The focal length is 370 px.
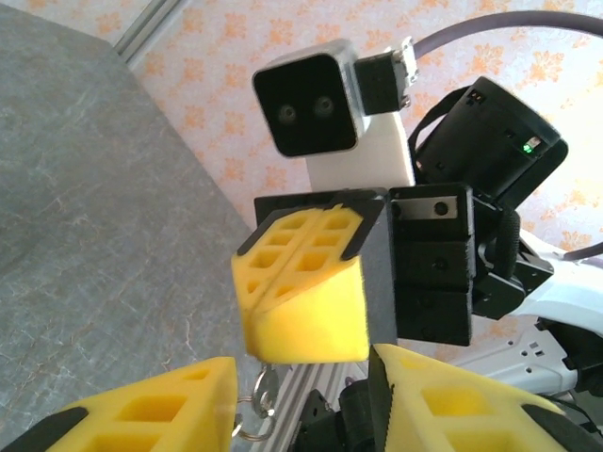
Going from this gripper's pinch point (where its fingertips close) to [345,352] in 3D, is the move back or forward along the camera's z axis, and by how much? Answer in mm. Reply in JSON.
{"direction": "forward", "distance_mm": 18}

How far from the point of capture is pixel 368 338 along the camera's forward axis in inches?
4.62

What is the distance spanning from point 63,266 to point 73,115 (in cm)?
26.5

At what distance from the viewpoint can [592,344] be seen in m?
0.375

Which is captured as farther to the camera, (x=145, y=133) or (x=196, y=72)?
(x=196, y=72)

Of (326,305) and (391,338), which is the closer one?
(326,305)

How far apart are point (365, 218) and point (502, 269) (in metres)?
0.160

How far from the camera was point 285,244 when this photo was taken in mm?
140

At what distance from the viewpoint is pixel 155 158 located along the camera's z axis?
63.2cm

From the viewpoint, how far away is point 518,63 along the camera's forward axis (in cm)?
61.6

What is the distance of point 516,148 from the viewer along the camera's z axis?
7.80 inches

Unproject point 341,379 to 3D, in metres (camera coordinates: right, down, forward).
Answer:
(0.083, 0.284, 0.685)

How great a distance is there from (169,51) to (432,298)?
0.808m

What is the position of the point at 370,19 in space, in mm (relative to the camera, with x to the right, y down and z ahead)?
(131, -370, 655)

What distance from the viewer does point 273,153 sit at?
75.7cm

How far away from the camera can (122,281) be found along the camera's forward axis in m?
0.421

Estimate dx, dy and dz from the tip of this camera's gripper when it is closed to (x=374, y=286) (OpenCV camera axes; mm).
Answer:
(25, -15, 30)

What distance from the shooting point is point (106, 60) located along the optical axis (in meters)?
0.699

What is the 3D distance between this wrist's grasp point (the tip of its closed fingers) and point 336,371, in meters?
0.649

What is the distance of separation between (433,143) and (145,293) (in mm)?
365

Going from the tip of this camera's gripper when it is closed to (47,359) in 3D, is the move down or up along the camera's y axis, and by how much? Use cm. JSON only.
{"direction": "down", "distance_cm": 7.7}

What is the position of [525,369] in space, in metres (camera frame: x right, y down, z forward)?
(0.249, 0.156, 0.400)

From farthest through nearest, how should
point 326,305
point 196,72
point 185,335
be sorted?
point 196,72, point 185,335, point 326,305

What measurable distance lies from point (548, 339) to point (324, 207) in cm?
39.4

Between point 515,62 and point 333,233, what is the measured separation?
663 mm

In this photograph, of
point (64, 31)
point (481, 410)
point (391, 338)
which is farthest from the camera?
point (64, 31)
